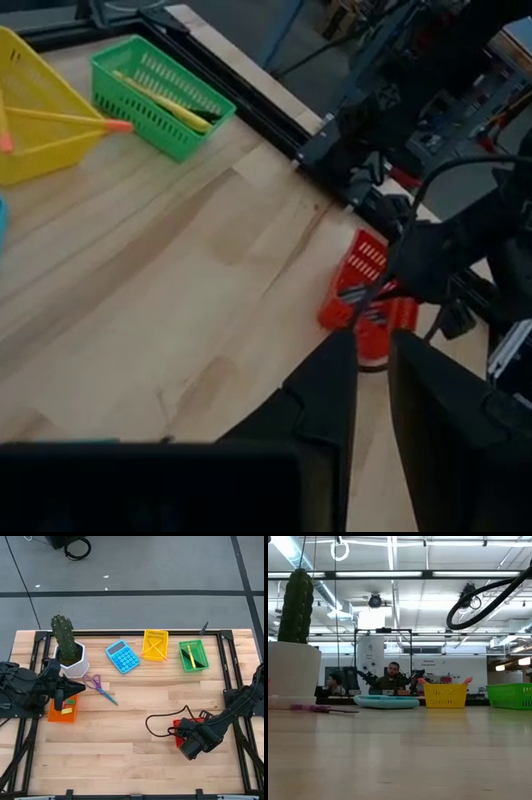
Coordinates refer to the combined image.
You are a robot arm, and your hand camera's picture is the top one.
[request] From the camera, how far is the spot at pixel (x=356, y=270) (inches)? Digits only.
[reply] 25.1
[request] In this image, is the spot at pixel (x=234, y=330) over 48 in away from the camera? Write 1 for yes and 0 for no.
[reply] 0
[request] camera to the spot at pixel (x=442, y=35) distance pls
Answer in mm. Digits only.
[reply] 569
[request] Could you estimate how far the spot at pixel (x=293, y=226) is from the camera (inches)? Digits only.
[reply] 25.8
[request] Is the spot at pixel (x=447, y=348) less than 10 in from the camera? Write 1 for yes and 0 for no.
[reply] 0
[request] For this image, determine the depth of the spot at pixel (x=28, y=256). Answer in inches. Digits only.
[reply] 17.5
